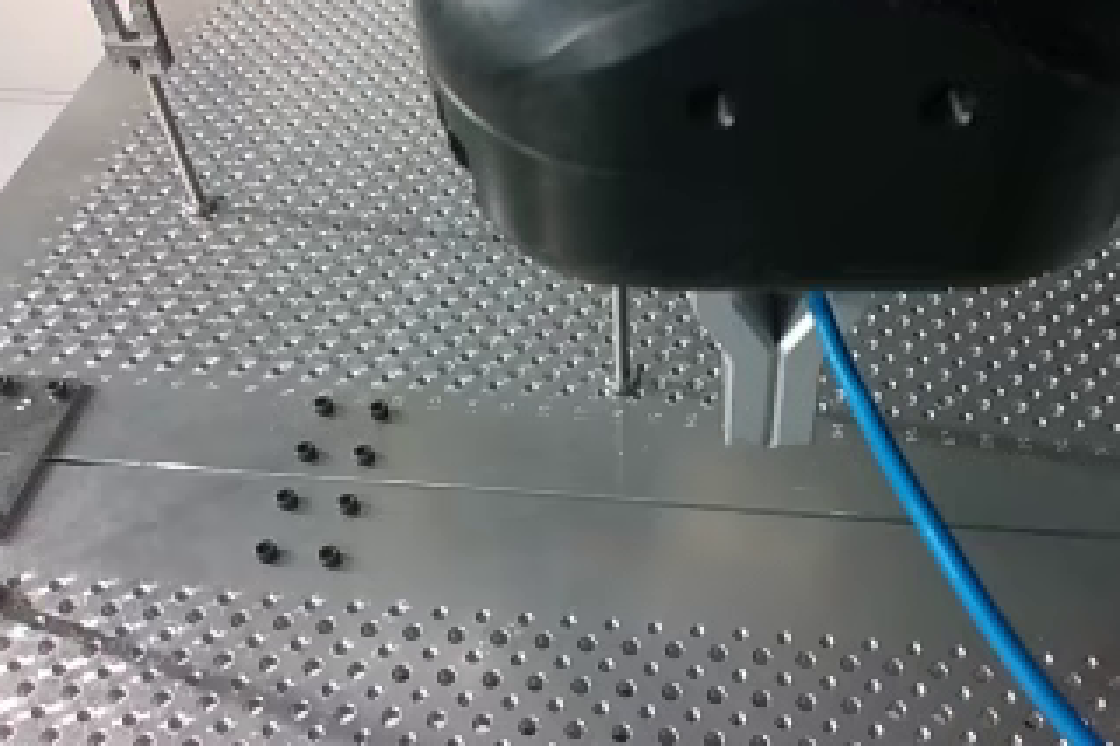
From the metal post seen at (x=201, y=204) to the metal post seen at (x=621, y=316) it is 12.0in.
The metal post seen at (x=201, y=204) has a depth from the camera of 26.5in.
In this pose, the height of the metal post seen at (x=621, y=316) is 2.4in.
